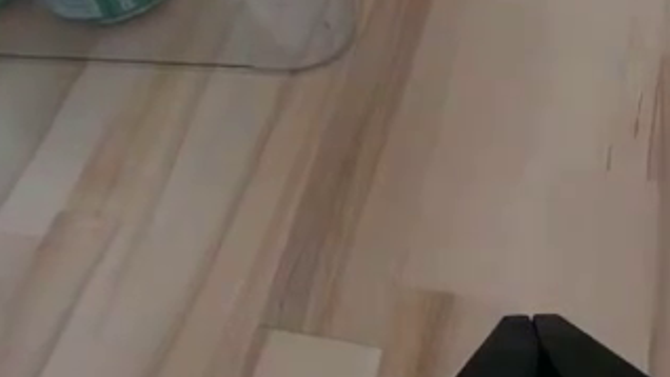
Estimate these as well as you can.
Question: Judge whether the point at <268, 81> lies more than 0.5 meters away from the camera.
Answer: no

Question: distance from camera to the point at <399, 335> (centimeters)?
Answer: Maybe 24.1 centimeters.

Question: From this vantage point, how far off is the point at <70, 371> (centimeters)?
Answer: Estimated at 25.2 centimeters.

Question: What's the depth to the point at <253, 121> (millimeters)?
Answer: Close to 305 millimeters.

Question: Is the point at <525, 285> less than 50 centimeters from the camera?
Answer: yes

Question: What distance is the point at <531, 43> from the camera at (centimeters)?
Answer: 31.1 centimeters.

